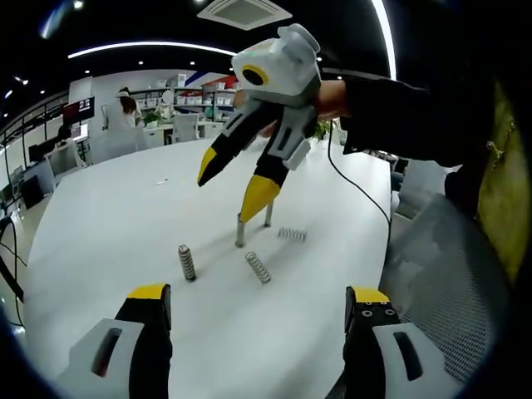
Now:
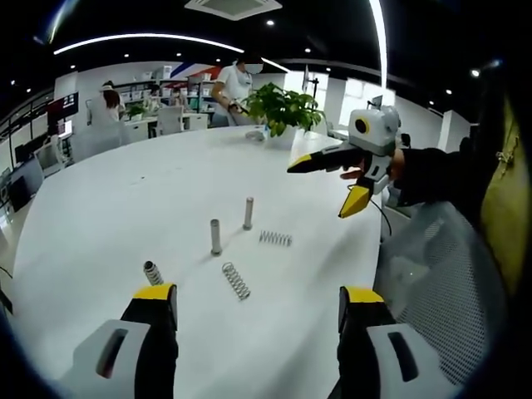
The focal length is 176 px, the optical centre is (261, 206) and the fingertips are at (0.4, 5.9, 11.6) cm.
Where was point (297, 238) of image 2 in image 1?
[311, 235]
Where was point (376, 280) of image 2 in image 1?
[382, 279]
